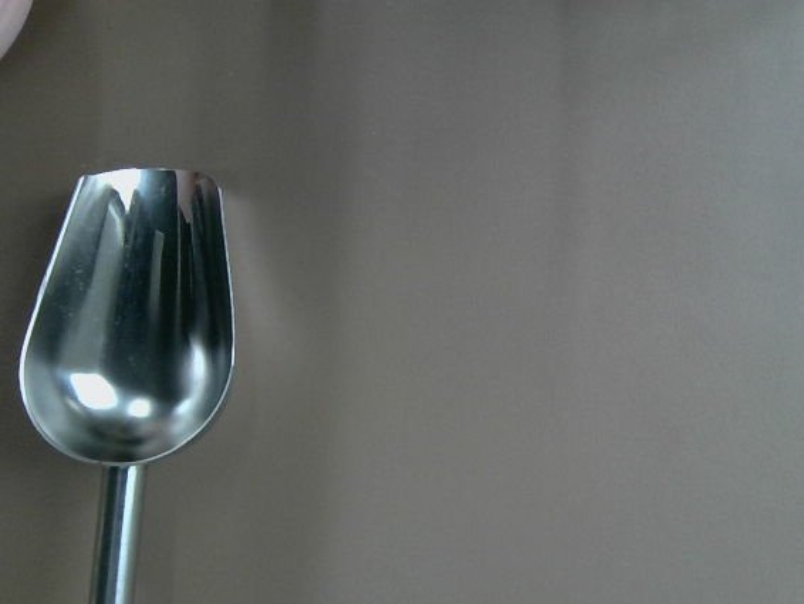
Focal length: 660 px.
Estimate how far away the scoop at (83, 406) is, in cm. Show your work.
Real size ≈ 8.0 cm
Edges: (19, 386), (191, 440)
Size in the image = sqrt((191 - 19)^2 + (440 - 386)^2) = 180 px
Depth = focal length * real size / size in the image = 660 * 8.0 / 180 = 29.3 cm
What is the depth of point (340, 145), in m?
0.342
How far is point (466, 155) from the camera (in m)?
0.344
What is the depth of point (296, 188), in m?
0.342
